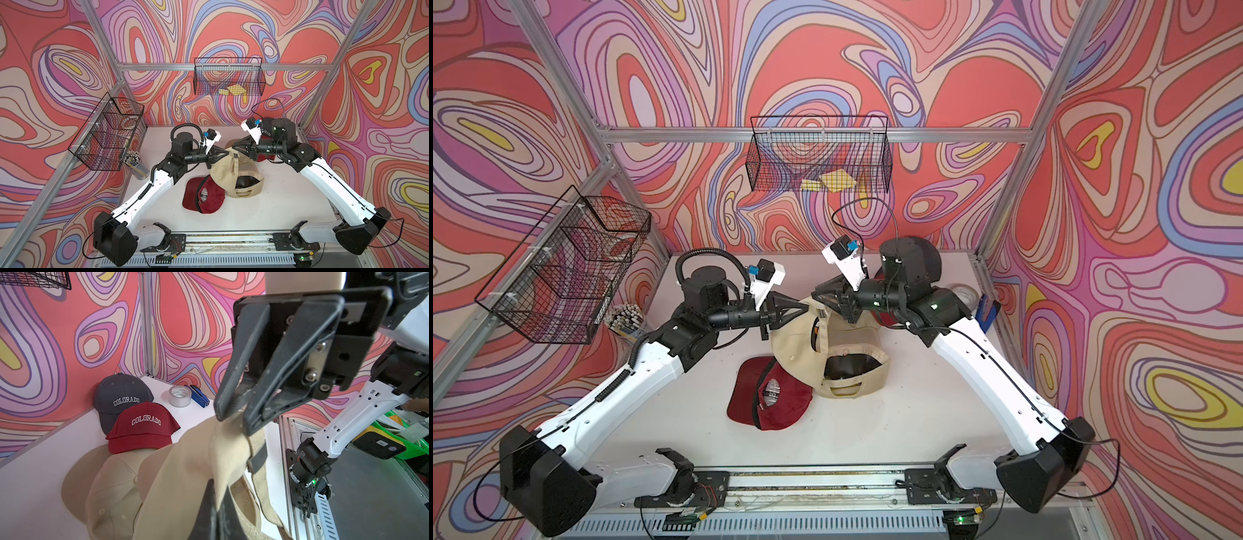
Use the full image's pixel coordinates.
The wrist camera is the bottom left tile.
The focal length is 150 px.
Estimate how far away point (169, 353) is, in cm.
76.9
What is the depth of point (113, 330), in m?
0.581
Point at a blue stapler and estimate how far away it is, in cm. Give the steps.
Location: (197, 395)
Opposite edges: (189, 386), (207, 406)
Apparent span = √((207 − 189)² + (406 − 386)²) = 27 px
Actual span ≈ 12.9 cm
Distance = focal length × actual span / apparent span = 150 × 12.9 / 27 = 71.7 cm
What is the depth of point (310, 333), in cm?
9.0
